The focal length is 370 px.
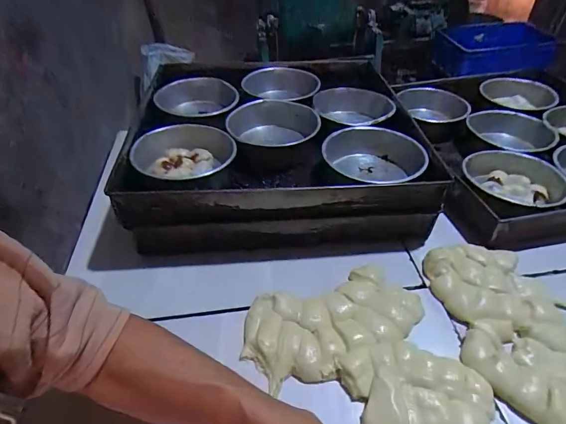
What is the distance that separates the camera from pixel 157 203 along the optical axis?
48.1 centimetres

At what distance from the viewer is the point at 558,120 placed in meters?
0.795

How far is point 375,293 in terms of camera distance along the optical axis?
478mm

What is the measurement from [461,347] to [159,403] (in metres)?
0.341

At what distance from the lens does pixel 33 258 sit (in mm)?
271

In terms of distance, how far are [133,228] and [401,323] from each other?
14.53 inches

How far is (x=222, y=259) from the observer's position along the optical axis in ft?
1.733

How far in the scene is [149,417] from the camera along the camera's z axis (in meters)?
0.299

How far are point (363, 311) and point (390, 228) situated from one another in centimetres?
14.0

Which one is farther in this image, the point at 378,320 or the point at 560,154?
the point at 560,154

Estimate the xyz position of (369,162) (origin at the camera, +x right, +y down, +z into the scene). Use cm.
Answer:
(14.7, -8.4, 62.0)

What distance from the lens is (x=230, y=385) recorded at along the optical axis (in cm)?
28.9

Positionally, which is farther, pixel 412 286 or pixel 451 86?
pixel 451 86

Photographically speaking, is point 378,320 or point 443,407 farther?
point 378,320

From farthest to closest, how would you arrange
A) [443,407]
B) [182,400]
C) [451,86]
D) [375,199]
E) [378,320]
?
1. [451,86]
2. [375,199]
3. [378,320]
4. [443,407]
5. [182,400]

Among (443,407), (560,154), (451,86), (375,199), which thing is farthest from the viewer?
(451,86)

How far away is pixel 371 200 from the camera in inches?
19.76

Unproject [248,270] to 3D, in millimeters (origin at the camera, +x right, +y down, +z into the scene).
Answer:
(-50, 85, 533)

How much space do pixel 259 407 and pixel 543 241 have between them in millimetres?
508

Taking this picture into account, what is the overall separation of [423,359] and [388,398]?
0.206 feet

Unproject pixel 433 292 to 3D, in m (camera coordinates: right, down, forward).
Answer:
(0.203, 0.108, 0.493)

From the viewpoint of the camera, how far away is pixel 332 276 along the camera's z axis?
545 millimetres

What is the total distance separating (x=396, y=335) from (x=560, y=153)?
1.705 ft
